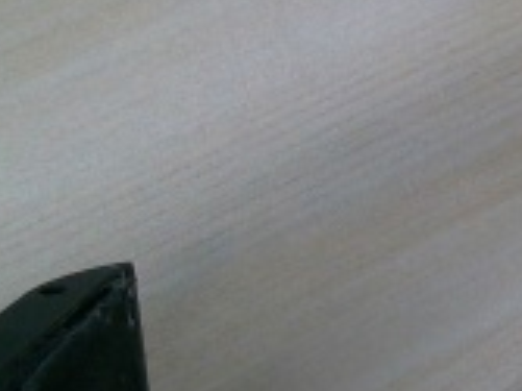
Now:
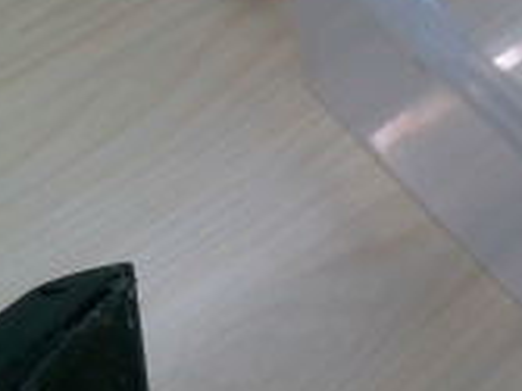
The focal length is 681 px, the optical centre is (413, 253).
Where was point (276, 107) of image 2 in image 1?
out of view
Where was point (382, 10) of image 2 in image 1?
out of view
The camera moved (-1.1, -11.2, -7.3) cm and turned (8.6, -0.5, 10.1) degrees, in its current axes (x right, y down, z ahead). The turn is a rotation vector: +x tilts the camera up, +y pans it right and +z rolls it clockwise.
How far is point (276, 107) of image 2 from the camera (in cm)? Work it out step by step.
Match in image 1: out of view, so can't triangulate
Estimated depth ≈ 27.2 cm
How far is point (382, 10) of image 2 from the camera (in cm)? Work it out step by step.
Match in image 1: out of view, so can't triangulate
Estimated depth ≈ 17.3 cm
